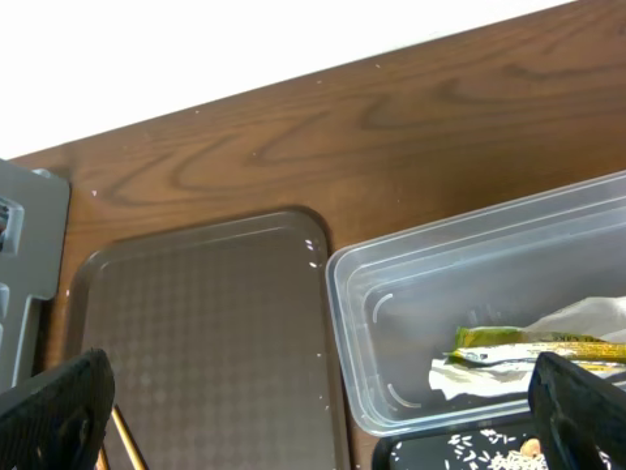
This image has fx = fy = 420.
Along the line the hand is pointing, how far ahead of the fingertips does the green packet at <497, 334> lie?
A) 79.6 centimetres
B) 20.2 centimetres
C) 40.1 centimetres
B

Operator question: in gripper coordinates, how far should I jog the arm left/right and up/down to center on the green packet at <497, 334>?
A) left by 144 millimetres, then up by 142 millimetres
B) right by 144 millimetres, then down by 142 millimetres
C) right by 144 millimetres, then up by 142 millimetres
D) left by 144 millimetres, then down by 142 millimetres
B

